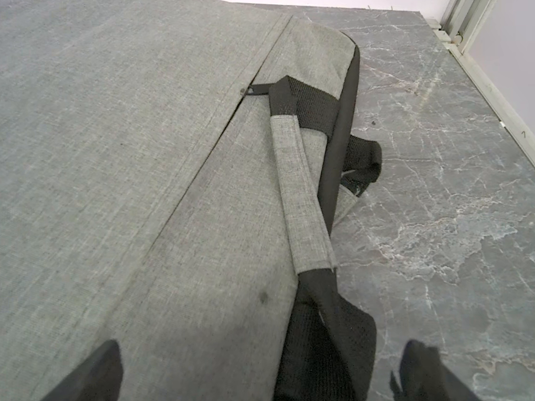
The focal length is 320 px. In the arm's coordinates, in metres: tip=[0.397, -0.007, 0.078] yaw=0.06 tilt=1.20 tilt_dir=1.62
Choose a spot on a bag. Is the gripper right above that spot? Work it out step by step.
Bag: pixel (99, 179)
Where the gripper would land: (253, 386)
Offset right in the picture ~ -0.077 m
Offset up in the picture ~ 0.081 m
Picture right, in the arm's axes = (cos(yaw), sin(yaw)) = (cos(0.06), sin(0.06)) = (0.998, 0.060)
Picture up, in the arm's axes = (-sin(yaw), cos(yaw)) = (-0.060, 0.998)
Move = offset right * picture right + offset up * picture up = -0.077 * (0.998, 0.060) + 0.081 * (-0.060, 0.998) = (-0.082, 0.076) m
Goal = tip + move = (0.397, -0.007) + (-0.082, 0.076) = (0.315, 0.069) m
Length of the move = sqrt((-0.082)**2 + 0.076**2) = 0.112 m
Lined up (within 0.02 m)? 0.112 >= 0.02, so no
